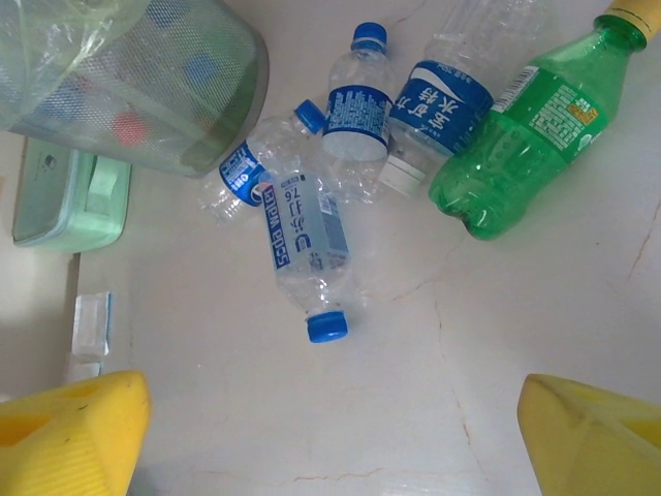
> The spot at pixel column 222, row 453 is how far from the camera?
1) 0.427 m
2) 0.207 m
1)
> Measure the straight-line distance from the spot at pixel column 313, row 424 to the spot at pixel column 222, row 453.
1) 0.133 m
2) 0.034 m
3) 0.067 m
4) 0.265 m
1)
> Give the 3D distance separating the spot at pixel column 386, row 90 and the spot at pixel column 51, row 267.
1) 0.708 m
2) 1.174 m
1)
> From the spot at pixel column 531, row 235, how far is the spot at pixel column 415, row 119?
1) 0.037 m
2) 0.194 m
3) 0.112 m
4) 0.064 m
3)
> camera to the spot at pixel column 415, row 119 distance pls
1) 0.275 m
2) 0.526 m
1)
> The spot at pixel column 531, row 235 closer than 0.2 m to the lens?
1) Yes
2) No
2)
> Depth reading at the spot at pixel column 313, row 424?
1) 0.714 m
2) 0.361 m
3) 0.092 m
4) 0.182 m
2)
